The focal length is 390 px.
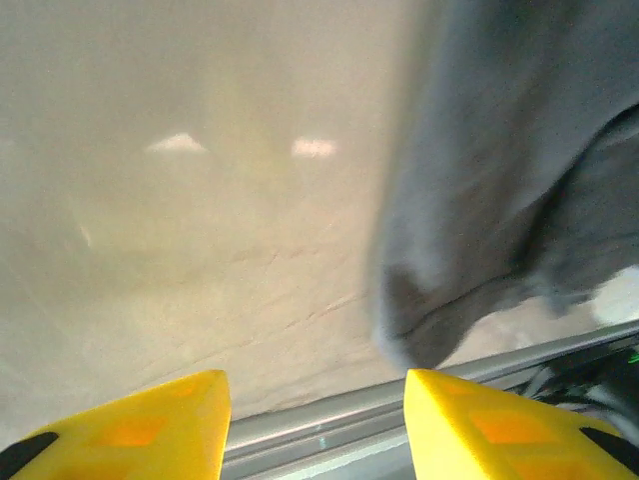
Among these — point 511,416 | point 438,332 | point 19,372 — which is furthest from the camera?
point 438,332

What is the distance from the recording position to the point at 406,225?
12.4 centimetres

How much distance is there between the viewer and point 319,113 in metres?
0.088

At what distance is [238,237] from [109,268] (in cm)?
3.2

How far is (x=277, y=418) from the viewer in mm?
186

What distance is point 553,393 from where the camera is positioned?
34.4 cm

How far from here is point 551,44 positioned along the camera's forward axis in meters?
0.096

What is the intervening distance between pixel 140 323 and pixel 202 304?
1.7cm

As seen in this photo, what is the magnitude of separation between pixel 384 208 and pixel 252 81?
0.185ft

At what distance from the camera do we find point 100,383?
0.120m

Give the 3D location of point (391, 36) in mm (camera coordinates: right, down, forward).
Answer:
(17, -43, 82)

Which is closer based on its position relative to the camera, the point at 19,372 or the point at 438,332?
the point at 19,372

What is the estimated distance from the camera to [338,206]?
0.109 meters

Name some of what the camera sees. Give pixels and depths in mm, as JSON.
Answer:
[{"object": "silver metal rail", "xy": [329, 430], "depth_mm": 219}]

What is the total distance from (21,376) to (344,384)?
0.426ft

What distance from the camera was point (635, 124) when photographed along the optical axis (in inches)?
5.04

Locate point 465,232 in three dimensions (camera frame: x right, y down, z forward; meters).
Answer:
(0.052, -0.003, 0.134)

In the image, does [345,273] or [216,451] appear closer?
[216,451]
